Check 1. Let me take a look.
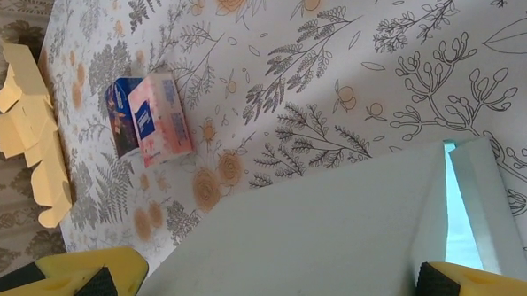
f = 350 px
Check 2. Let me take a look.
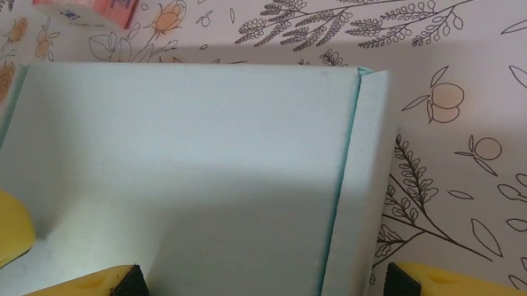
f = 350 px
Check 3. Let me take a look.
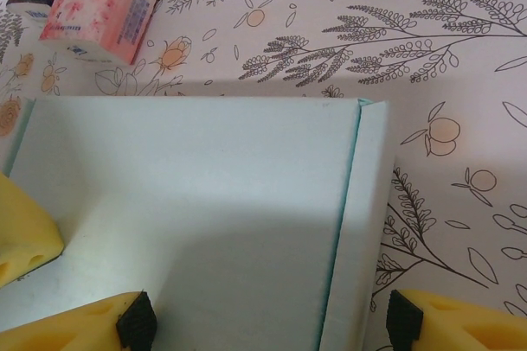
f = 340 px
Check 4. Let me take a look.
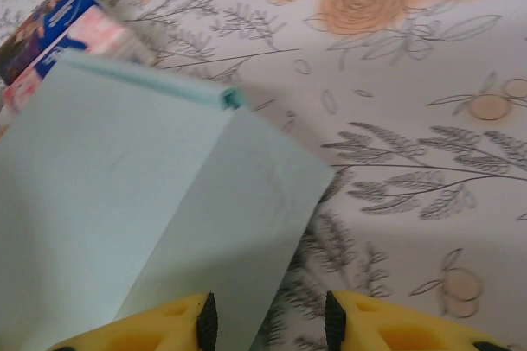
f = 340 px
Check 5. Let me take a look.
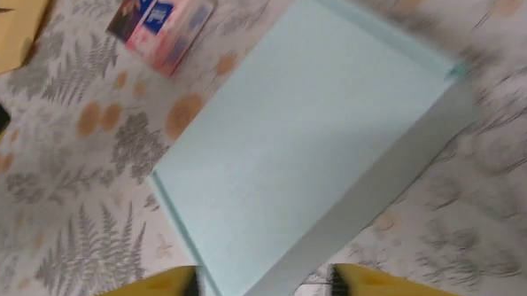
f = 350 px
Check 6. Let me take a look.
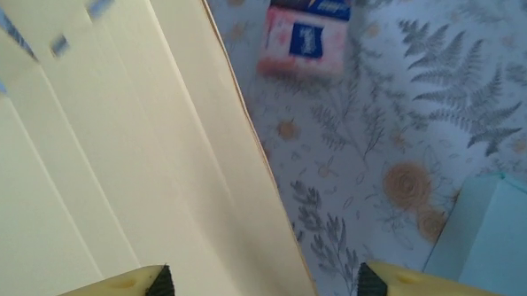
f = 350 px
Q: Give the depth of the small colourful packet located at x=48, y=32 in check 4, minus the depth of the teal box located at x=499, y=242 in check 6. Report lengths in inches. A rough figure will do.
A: -3 inches
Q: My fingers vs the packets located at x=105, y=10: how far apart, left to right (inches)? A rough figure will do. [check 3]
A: 3 inches left
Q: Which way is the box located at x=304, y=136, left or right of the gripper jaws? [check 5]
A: right
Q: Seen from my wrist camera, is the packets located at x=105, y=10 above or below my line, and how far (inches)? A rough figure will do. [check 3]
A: 3 inches up
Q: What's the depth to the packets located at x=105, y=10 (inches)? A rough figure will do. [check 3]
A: 7 inches
